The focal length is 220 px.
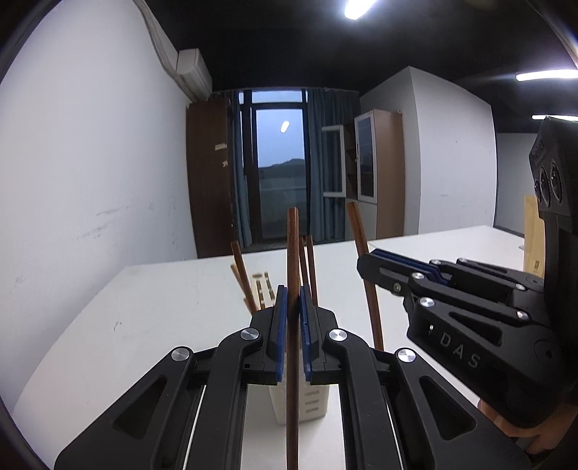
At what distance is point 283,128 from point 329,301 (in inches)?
116.08

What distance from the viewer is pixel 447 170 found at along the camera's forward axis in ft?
6.105

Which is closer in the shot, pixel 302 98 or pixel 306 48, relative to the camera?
pixel 306 48

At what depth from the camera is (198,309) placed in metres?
0.528

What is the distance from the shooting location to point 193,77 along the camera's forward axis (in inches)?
59.16

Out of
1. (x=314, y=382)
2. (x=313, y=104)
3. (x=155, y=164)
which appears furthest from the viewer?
(x=313, y=104)

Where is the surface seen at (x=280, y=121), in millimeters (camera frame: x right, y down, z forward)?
(-173, -1695, 2879)

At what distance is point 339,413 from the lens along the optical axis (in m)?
0.250

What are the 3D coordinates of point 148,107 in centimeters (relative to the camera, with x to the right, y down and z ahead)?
(-94.7, -86.4, 103.1)

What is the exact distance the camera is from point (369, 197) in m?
2.267

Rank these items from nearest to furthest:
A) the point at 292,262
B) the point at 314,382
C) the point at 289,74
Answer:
the point at 314,382 < the point at 292,262 < the point at 289,74

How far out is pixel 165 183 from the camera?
1.440 metres

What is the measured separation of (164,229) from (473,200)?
10.493ft

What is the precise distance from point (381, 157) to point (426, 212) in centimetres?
72.5

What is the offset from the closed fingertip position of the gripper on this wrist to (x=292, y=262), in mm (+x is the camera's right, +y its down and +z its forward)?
(0, -21, 3)

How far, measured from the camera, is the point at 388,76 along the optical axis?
6.404ft

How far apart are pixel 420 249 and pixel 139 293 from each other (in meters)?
1.084

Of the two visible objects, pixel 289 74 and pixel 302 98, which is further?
pixel 302 98

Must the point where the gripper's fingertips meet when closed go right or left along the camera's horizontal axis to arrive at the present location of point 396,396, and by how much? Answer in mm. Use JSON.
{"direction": "right", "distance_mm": 34}

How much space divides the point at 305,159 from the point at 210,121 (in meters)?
1.567

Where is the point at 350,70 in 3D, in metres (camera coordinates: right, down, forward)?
(0.741, -2.160, 2.173)

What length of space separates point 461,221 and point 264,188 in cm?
267.3

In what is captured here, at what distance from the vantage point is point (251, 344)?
0.237 ft

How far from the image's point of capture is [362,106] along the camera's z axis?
2.661 meters

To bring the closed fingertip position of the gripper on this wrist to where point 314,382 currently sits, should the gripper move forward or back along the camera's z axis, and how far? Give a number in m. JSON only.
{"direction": "back", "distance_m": 0.064}

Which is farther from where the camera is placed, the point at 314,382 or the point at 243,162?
the point at 243,162

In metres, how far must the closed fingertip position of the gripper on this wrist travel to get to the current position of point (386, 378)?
0.079
